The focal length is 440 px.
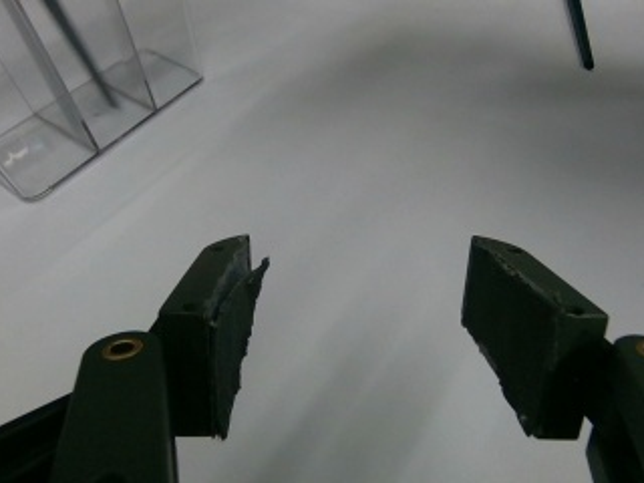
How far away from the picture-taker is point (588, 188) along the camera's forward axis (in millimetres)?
233

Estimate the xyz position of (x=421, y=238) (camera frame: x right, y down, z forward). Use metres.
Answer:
(0.048, -0.001, 0.213)

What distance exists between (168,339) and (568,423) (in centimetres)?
7.0

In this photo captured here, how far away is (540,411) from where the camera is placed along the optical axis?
2.97 inches

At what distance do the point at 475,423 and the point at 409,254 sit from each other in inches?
3.06

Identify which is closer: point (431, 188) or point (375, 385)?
point (375, 385)

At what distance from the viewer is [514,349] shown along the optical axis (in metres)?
0.083

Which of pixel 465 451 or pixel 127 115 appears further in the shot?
pixel 127 115

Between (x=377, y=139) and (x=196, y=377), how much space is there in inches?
7.96

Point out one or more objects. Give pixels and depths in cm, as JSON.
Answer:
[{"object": "container", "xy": [25, 111], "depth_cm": 19.4}]

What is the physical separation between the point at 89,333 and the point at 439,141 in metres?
0.202

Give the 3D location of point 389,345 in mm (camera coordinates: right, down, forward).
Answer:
(28, 43, 182)

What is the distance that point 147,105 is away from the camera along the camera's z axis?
249 millimetres

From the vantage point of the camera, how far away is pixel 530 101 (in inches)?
10.68

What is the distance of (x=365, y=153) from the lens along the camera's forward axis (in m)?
0.243

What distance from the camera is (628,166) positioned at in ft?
0.793

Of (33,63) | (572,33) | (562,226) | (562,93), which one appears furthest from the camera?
(572,33)

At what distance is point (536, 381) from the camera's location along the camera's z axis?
0.076 m
